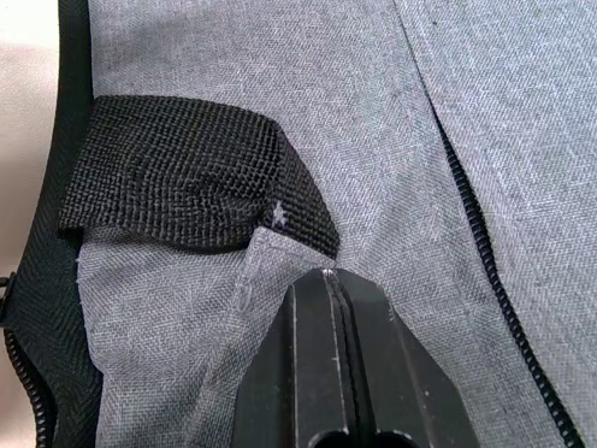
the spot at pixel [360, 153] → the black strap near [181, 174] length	41 mm
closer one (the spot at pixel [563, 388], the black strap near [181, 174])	the spot at pixel [563, 388]
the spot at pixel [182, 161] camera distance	105 mm
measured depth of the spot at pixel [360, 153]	112 mm
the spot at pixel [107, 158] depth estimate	107 mm
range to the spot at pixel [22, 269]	99 mm
